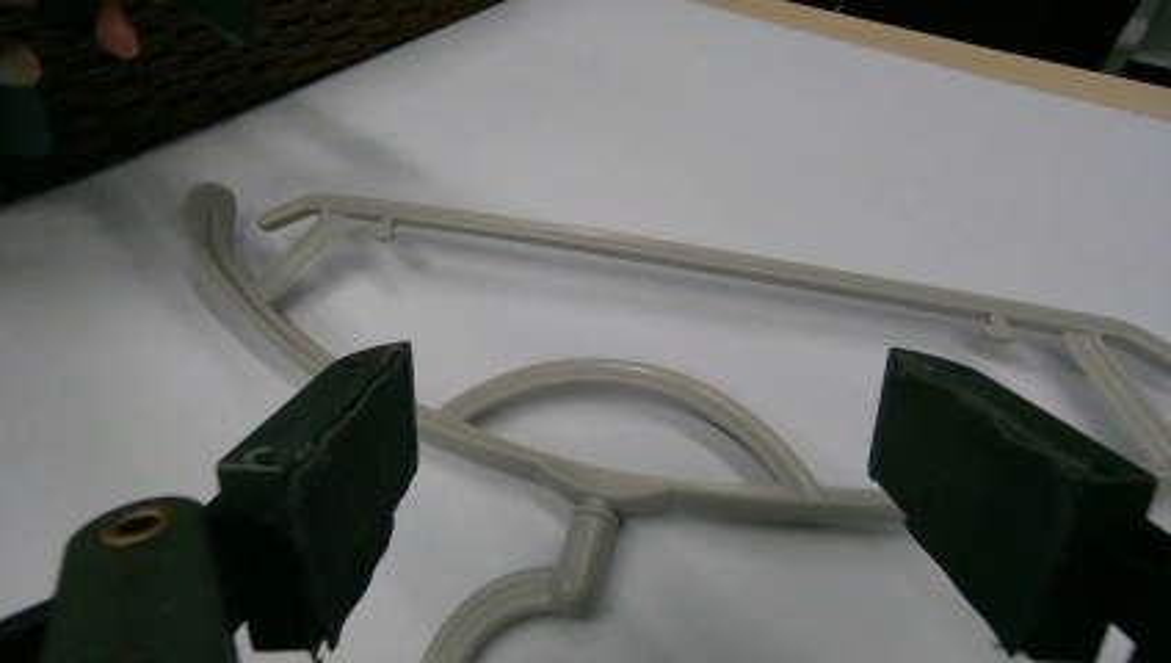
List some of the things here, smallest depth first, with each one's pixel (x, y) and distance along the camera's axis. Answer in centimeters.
1. gray plastic hanger: [570, 587]; 15.9 cm
2. brown woven basket: [103, 109]; 31.9 cm

